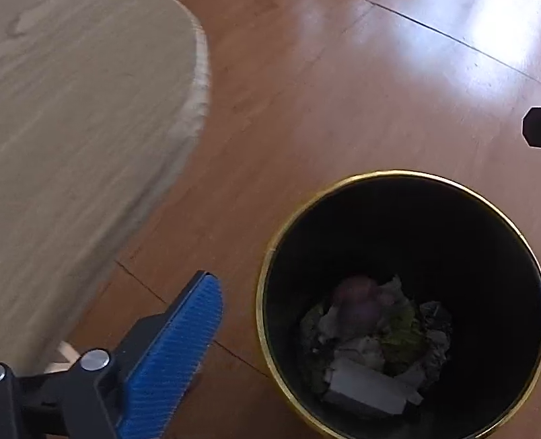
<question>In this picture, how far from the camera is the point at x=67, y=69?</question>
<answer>approximately 0.175 meters</answer>
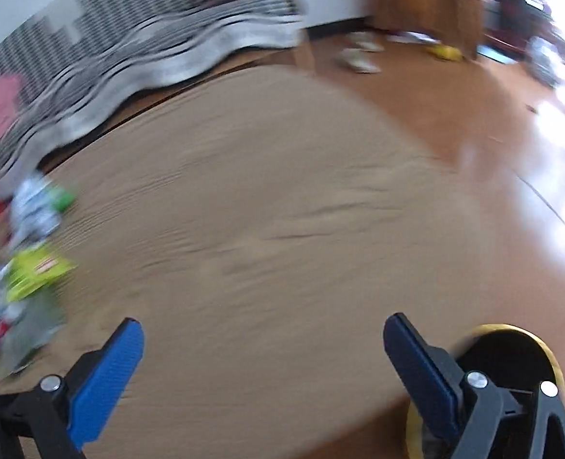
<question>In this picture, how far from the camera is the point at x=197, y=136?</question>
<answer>approximately 0.356 meters</answer>
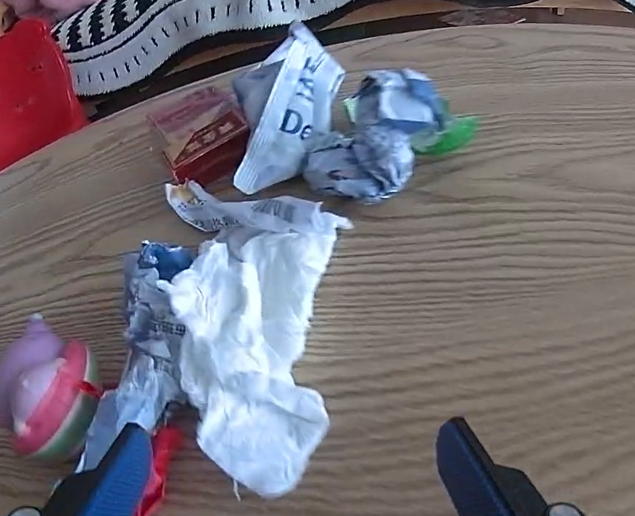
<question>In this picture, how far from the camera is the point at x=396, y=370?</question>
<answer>approximately 0.161 meters</answer>
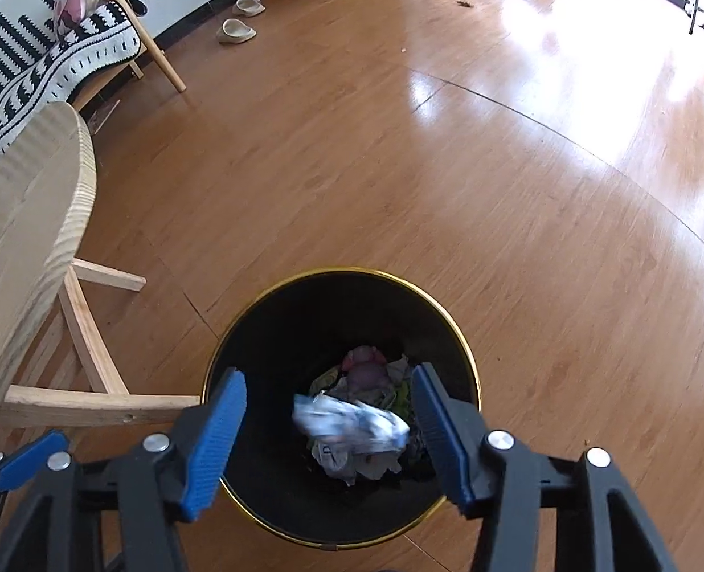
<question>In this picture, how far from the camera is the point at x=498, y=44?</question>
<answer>approximately 0.815 meters</answer>
